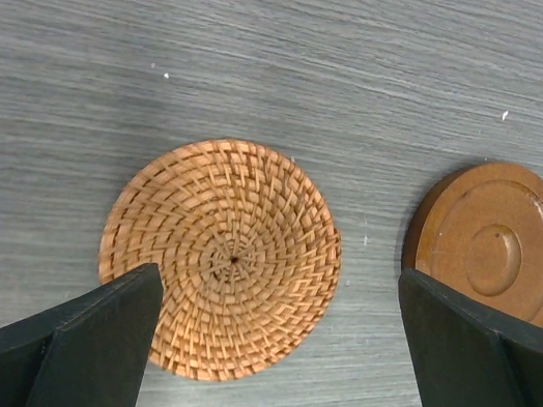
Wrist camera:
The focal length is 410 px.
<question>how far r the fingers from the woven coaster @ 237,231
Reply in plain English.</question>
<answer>The straight-line distance between the gripper tips and the woven coaster @ 237,231 is 3.9 centimetres.</answer>
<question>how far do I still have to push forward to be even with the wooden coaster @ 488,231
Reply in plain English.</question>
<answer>Projected onto the approach axis, the distance from the fingertips to the wooden coaster @ 488,231 comes to 5.9 centimetres.</answer>
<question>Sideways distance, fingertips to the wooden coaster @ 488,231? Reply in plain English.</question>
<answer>The sideways correction needed to align the end effector with the wooden coaster @ 488,231 is 11.4 centimetres to the right.</answer>
